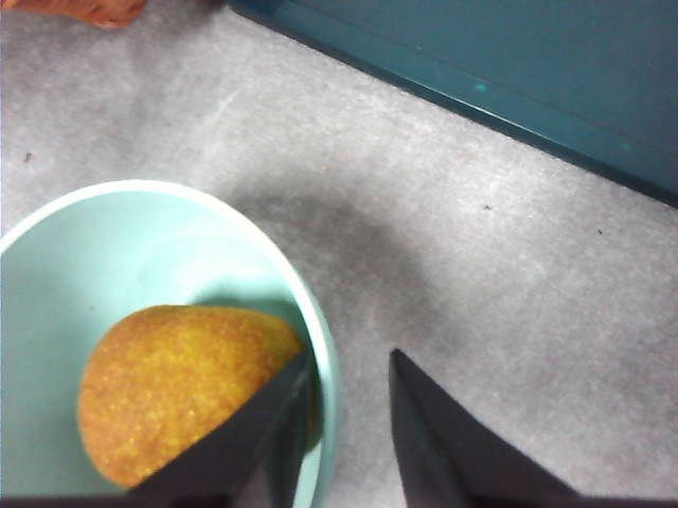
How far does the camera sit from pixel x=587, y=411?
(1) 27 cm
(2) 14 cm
(2) 14 cm
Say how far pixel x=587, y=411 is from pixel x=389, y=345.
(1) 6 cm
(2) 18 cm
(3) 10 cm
(1) 6 cm
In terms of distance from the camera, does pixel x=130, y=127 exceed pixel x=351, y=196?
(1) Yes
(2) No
(1) Yes
